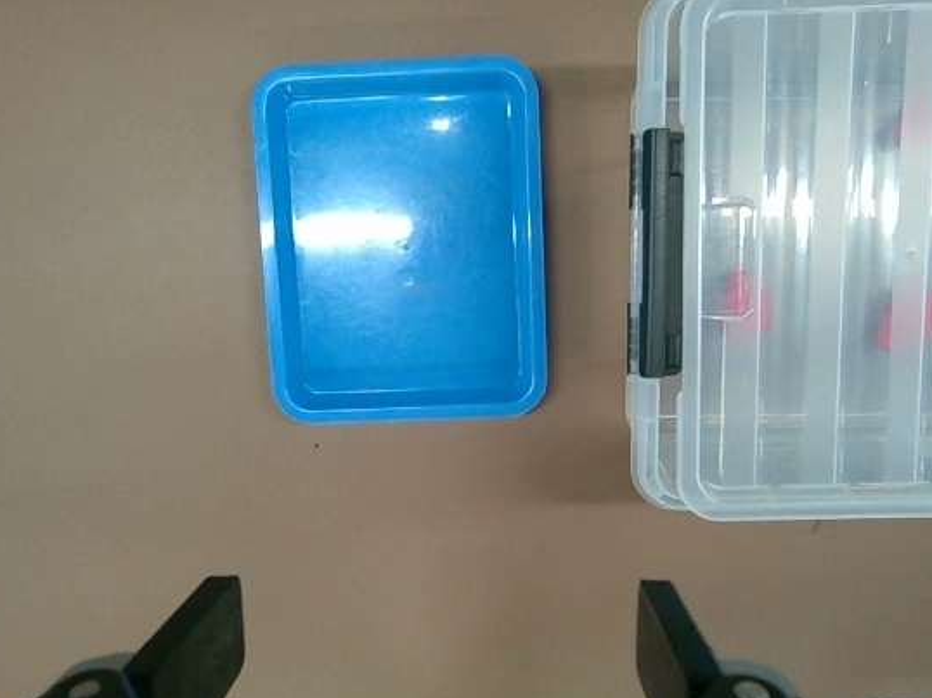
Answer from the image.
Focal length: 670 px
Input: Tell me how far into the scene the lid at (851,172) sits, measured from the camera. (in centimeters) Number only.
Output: 49.5
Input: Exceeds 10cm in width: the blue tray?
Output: yes
